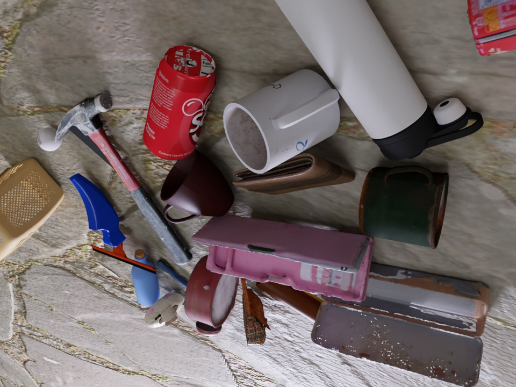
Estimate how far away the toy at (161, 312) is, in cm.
95.3
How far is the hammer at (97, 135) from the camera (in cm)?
82.2
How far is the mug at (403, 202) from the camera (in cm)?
55.1
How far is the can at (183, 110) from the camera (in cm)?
63.7
